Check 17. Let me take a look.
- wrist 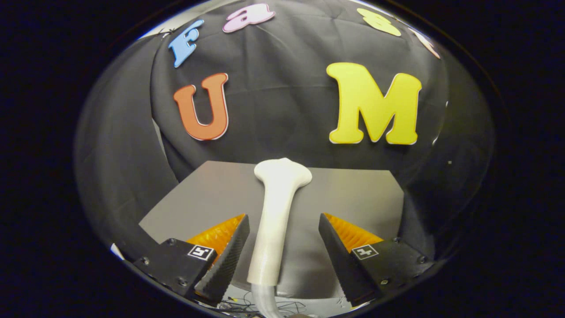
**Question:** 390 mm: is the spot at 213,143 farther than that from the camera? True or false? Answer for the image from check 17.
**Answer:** True

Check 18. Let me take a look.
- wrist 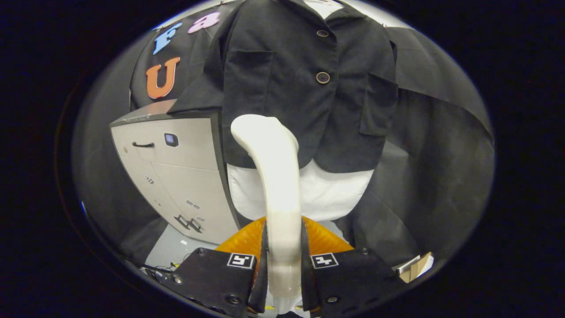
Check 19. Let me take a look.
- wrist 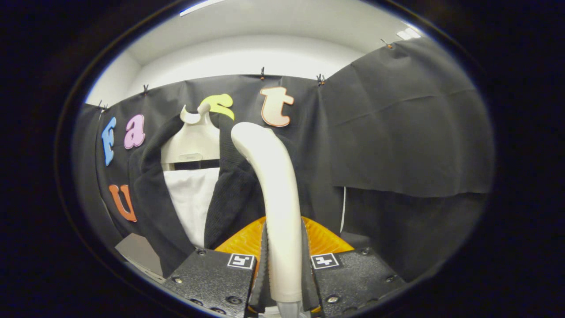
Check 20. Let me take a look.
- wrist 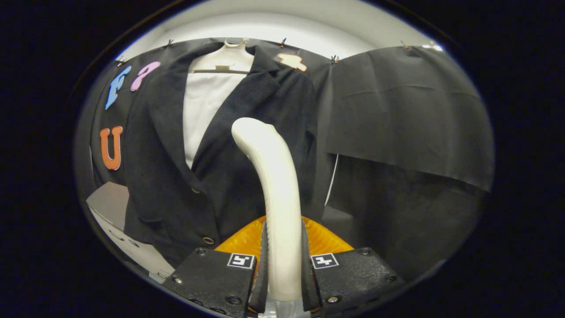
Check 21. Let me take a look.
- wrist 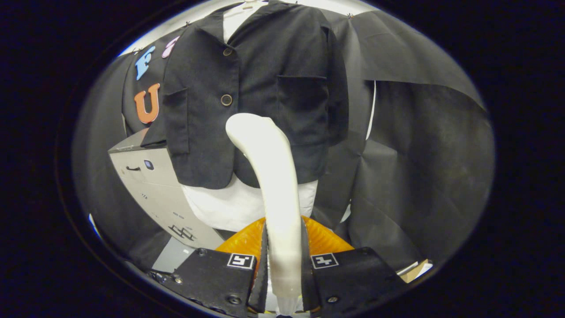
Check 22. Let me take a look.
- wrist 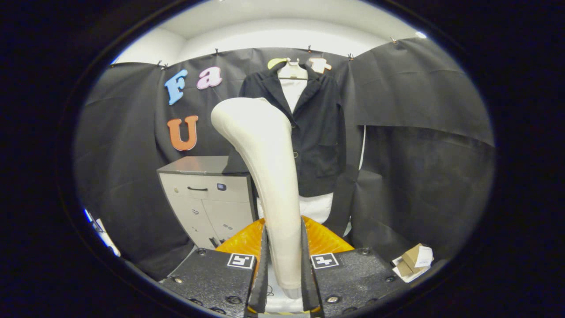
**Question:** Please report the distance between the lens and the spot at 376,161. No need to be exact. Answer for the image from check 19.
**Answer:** 535 mm

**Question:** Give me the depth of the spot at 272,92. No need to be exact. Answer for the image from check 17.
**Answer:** 410 mm

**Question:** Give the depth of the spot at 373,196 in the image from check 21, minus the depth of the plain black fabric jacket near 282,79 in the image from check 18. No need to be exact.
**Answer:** 477 mm

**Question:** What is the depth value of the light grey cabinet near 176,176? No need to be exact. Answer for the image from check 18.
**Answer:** 323 mm

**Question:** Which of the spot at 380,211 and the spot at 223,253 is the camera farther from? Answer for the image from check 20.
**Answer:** The spot at 380,211

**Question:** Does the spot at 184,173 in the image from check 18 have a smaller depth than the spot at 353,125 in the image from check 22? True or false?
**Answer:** True

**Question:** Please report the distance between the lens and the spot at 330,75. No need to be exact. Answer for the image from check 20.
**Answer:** 762 mm

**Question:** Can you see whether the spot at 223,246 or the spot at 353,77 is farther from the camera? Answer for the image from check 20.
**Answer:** The spot at 353,77

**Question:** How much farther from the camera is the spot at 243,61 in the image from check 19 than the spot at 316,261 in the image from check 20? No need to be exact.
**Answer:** 574 mm

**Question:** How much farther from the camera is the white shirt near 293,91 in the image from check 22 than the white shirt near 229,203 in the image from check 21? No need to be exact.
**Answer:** 227 mm

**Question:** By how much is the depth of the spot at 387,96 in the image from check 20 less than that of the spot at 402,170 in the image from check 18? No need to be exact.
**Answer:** 114 mm

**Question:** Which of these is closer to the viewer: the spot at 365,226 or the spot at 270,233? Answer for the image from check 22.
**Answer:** The spot at 270,233

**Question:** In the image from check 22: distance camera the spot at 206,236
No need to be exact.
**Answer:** 596 mm

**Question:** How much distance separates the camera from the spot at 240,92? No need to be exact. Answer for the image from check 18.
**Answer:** 200 mm

